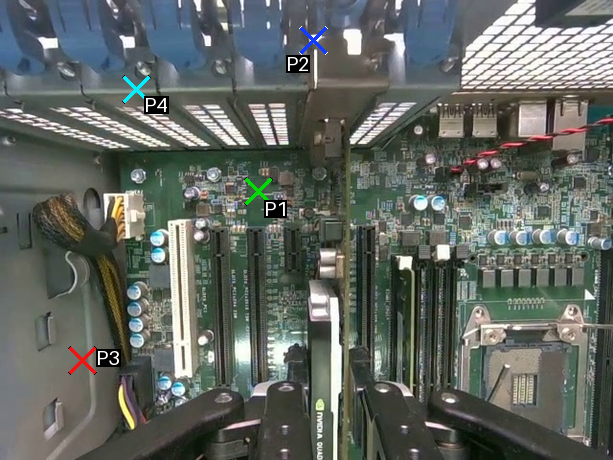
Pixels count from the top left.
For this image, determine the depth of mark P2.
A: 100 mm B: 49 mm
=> A: 100 mm
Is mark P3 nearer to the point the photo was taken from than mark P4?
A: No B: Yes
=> A: No
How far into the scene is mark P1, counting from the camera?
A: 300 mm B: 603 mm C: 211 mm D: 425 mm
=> C: 211 mm
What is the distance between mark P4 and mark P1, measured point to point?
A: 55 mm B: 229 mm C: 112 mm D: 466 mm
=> C: 112 mm
